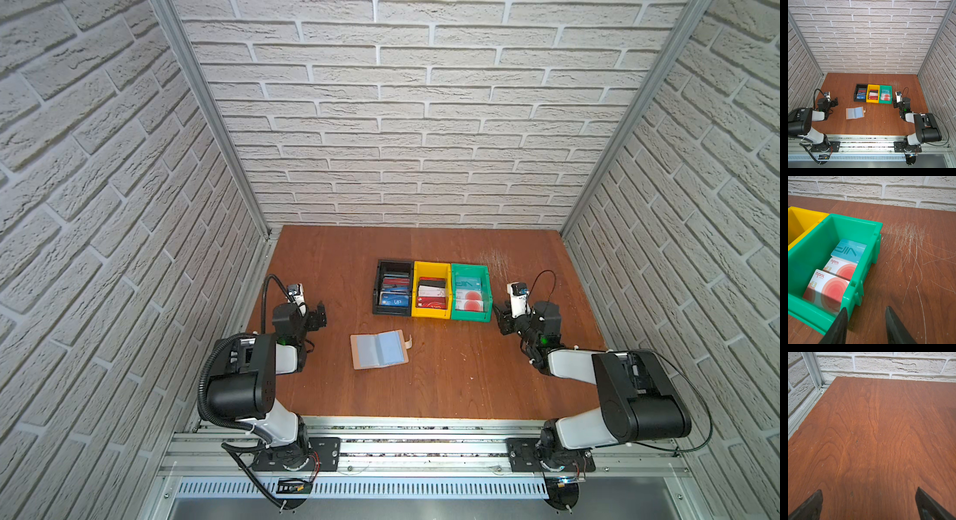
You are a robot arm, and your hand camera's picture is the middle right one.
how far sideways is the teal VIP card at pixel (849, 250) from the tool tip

3.8 cm to the left

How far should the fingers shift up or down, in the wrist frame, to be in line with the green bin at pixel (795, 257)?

2.1 cm up

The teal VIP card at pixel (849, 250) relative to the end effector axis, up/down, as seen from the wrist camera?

0.5 cm up

